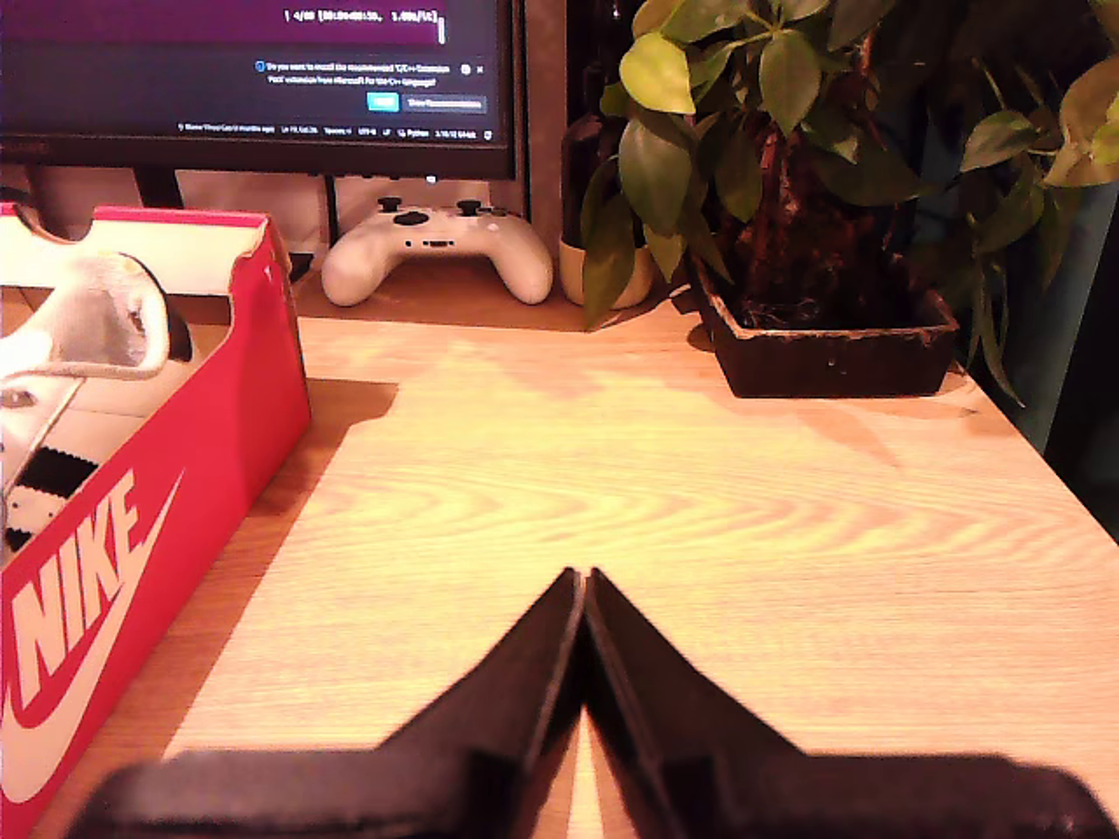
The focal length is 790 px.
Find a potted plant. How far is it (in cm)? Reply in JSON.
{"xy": [848, 165], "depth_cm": 40.3}
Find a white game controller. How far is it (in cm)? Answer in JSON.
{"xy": [397, 235], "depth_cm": 56.3}
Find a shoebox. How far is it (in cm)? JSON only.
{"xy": [95, 589], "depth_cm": 25.2}
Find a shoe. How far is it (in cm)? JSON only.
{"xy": [56, 385], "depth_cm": 26.0}
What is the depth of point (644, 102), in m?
0.391
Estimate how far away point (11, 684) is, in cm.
21.6
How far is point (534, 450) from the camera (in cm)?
40.3
